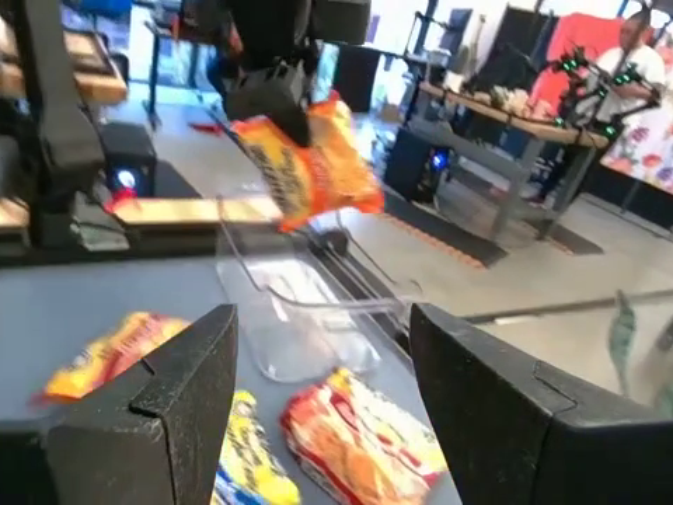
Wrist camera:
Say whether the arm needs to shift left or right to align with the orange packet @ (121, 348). left
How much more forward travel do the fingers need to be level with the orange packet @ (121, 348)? ~0.223 metres
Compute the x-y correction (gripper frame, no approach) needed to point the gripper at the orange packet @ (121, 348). left: 0.150 metres, down: 0.151 metres
